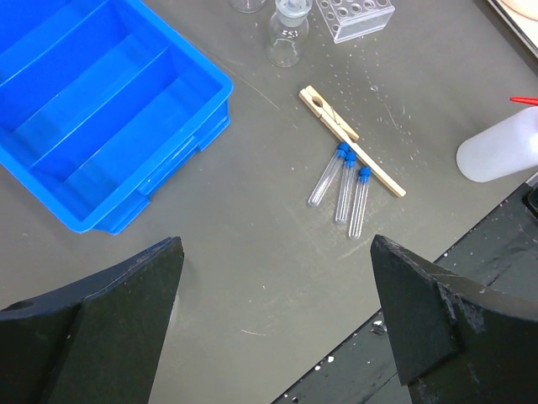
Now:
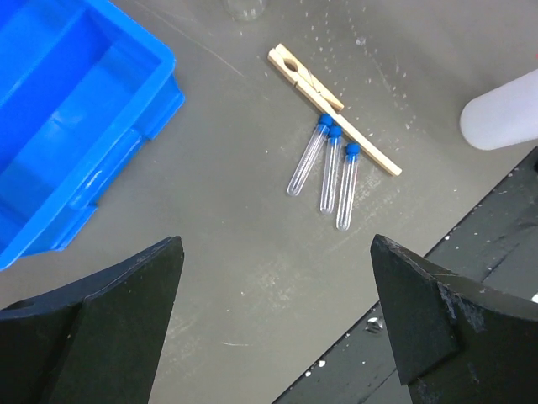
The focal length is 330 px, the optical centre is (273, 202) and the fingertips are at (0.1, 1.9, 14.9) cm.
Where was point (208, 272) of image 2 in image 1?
[235, 266]
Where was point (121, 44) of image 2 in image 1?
[188, 75]
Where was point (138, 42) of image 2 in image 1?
[206, 72]
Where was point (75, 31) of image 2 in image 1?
[158, 61]
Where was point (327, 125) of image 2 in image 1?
[344, 151]
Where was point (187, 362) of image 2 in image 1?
[210, 344]
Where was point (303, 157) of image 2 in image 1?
[322, 176]
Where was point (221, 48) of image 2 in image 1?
[262, 86]
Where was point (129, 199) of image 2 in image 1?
[177, 197]
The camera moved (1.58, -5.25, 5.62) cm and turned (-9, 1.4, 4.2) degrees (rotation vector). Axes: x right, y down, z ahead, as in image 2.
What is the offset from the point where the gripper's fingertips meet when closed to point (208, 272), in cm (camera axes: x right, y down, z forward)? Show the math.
Same point in image 1: (235, 266)
Lens distortion: small
Without the rotation = (235, 266) rotated by (9, -1.4, -4.2) degrees = (230, 216)
Shift in y = 216 - 272 = -56 px
Pixels from centre = 216 - 202 = 14 px
Depth = (focal length * move down - pixels from centre * move ahead) / shift = (330 * (-5.25) - 14 * 5.62) / (-56) = (-1732.5 - 78.68) / (-56) = -1811.18 / (-56) = 32.3 cm
Right of the camera = (x - centre x) * depth / focal length = (208 - 273) * 32.3 / 330 = -6.4 cm
Down from the camera = (y - centre y) * depth / focal length = (272 - 202) * 32.3 / 330 = 6.9 cm
From the fingertips = (right, down, depth) - fingertips = (-6.4, 6.9, 32.3) - (0.1, 1.9, 14.9) = (-6.5, 5.0, 17.4) cm
Is that point where the fingertips would close? no
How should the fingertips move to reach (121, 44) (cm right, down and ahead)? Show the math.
Same point in image 1: (188, 75)
Lens distortion: small
Without the rotation = (188, 75) rotated by (9, -1.4, -4.2) degrees = (161, 18)
Shift in x = 161 - 121 = 40 px
Pixels from centre = 161 - 273 = -112 px
Depth = (focal length * move right - pixels from centre * move ahead) / shift = (330 * 1.58 - (-112) * 5.62) / 40 = (521.4 - (-629.44)) / 40 = 1150.84 / 40 = 28.8 cm
Right of the camera: about -13.5 cm
Down from the camera: about -14.0 cm
From the fingertips = (right, down, depth) - fingertips = (-13.5, -14.0, 28.8) - (0.1, 1.9, 14.9) = (-13.6, -15.9, 13.9) cm
Is that point where the fingertips would close? no
